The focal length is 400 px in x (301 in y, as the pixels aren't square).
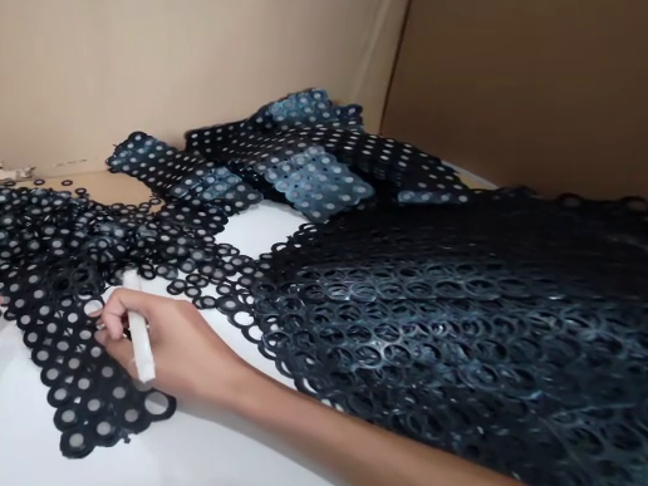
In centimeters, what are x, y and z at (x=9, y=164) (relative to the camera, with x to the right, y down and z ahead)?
(-47.0, -15.0, 50.0)

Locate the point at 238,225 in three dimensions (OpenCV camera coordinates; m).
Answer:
(-0.107, -0.026, 0.561)

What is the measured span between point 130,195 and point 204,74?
0.274 meters

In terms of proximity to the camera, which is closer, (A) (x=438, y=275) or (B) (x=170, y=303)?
(B) (x=170, y=303)

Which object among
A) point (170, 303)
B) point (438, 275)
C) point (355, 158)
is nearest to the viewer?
point (170, 303)

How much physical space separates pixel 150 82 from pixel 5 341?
48.9cm

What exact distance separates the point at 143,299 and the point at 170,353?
2.22 inches

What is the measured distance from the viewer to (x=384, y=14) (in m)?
0.632

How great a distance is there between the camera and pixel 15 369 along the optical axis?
12.86 inches

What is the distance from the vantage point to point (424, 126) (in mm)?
847

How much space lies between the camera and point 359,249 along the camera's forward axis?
523mm

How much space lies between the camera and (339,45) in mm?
642

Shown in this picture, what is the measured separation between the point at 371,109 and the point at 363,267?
0.468m

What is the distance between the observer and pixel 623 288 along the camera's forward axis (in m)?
0.482

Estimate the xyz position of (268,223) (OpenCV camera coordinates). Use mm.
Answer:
(-70, -33, 582)

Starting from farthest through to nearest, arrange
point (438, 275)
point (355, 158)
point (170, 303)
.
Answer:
point (355, 158) → point (438, 275) → point (170, 303)

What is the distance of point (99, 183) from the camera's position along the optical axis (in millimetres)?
566

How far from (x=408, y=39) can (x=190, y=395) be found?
72.6 cm

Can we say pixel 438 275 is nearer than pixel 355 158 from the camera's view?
Yes

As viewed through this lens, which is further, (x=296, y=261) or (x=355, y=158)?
(x=355, y=158)

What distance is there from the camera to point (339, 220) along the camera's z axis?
1.996ft

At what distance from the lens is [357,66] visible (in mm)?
696

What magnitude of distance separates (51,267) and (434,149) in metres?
0.755
